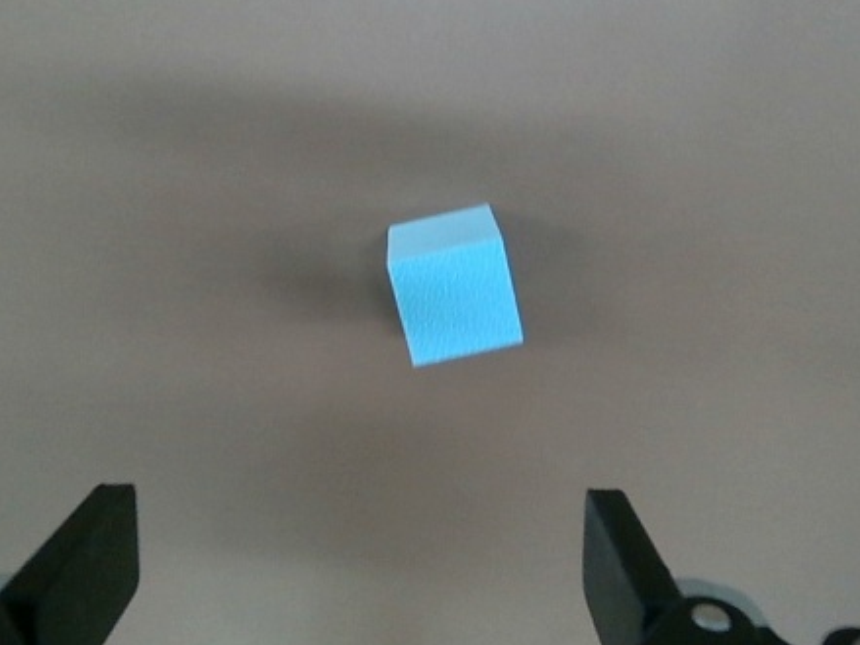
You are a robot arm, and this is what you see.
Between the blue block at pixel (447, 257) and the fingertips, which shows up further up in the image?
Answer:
The blue block at pixel (447, 257).
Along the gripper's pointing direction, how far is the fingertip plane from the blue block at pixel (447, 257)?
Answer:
22.4 cm.
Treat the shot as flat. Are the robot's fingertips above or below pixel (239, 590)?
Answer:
Above.
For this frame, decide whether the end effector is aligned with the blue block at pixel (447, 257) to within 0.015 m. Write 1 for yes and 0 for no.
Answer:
0
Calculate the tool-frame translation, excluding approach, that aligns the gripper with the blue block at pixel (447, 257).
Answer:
2.8 cm right and 2.2 cm up.
